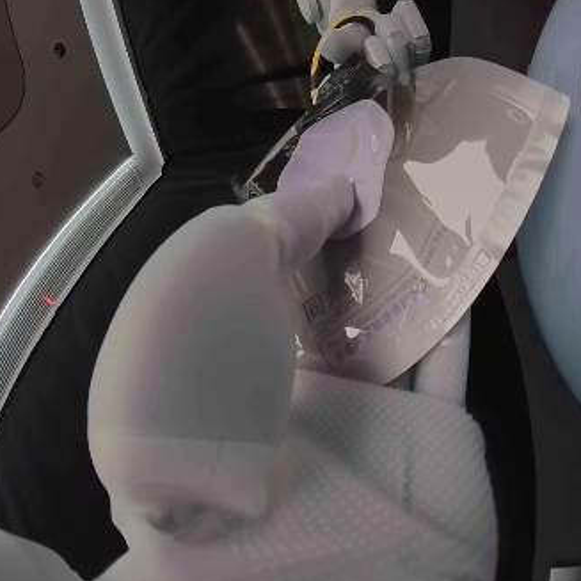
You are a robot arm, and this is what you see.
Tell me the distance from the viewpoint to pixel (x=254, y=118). The depth is 119.9 cm.
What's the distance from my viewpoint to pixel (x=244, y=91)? I'd say 109.3 cm.
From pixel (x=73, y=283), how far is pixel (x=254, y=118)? Estimated: 127.0 cm.
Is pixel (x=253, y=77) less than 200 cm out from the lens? yes
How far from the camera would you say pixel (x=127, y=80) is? It's 101.3 cm away.
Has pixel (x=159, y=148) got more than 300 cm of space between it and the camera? no
